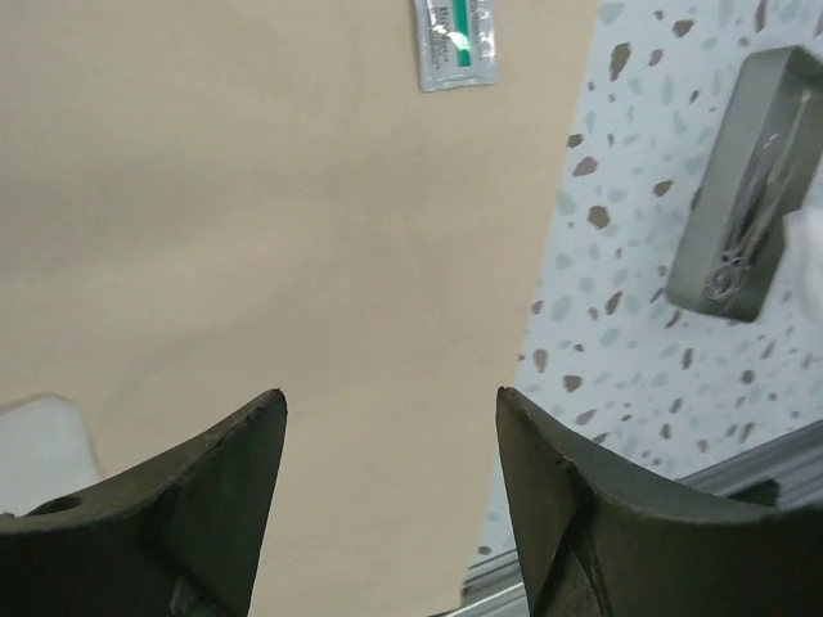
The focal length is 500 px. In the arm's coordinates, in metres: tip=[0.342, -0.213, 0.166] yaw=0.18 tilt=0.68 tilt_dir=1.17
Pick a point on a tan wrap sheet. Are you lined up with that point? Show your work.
Tan wrap sheet: pixel (244, 212)
Going straight down, the gripper lands at: (294, 286)
Error right in the picture ≈ -0.023 m
Error up in the picture ≈ 0.041 m
Picture right, in the arm's axes = (cos(yaw), sin(yaw)) = (cos(0.18), sin(0.18)) = (0.984, 0.179)
Picture up, in the arm's axes = (-sin(yaw), cos(yaw)) = (-0.179, 0.984)
Move = error right × picture right + error up × picture up = -0.023 × (0.984, 0.179) + 0.041 × (-0.179, 0.984) = (-0.030, 0.036) m
New position = tip + move = (0.342, -0.213) + (-0.030, 0.036) = (0.312, -0.177) m
Distance to move = √((-0.030)² + 0.036²) = 0.047 m
Lined up (within 0.02 m)? 0.047 ≥ 0.02, so no
